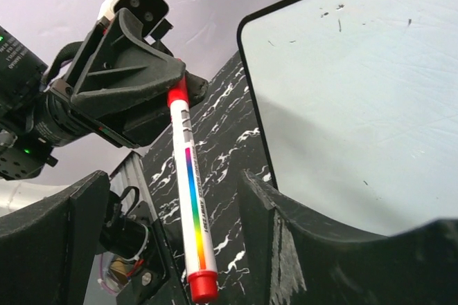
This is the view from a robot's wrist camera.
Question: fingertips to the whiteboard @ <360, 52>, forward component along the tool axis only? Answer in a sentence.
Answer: The whiteboard @ <360, 52> lies ahead of the gripper tips, along the gripper axis, by 3.4 in.

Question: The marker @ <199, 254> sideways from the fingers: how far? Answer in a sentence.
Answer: Lining my fingers up with the marker @ <199, 254> takes a sideways move of 0.5 in to the right.

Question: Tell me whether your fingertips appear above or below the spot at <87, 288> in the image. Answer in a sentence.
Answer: In the image, the fingertips are above the spot at <87, 288>.

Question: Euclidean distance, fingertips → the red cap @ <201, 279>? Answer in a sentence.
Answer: The red cap @ <201, 279> is located 2.3 in from the end effector's fingertips.

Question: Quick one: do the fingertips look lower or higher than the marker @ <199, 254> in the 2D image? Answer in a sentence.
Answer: In the 2D image, the fingertips appear higher than the marker @ <199, 254>.

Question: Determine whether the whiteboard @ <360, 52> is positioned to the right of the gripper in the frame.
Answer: yes

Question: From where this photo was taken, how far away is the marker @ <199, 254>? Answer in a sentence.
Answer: By my estimate, the marker @ <199, 254> is 4.1 in from the camera.

